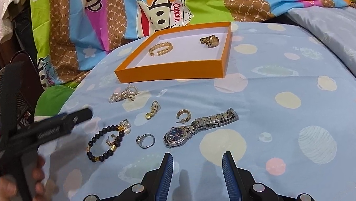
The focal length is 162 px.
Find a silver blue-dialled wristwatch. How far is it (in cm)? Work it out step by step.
Pixel: (193, 129)
Edges: (163, 141), (237, 115)
Apparent span = √((237 - 163)² + (141 - 115)²) = 78 px
Real span ≈ 8.8 cm
Depth = focal length × real span / apparent span = 162 × 8.8 / 78 = 18.3 cm
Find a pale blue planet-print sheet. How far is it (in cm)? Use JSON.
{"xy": [287, 125], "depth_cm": 15.8}
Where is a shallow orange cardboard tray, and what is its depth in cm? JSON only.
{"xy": [170, 71], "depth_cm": 24.6}
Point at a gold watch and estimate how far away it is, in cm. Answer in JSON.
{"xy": [209, 40], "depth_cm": 30.9}
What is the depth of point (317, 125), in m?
0.147
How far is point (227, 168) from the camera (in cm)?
10.2
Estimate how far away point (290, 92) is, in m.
0.188
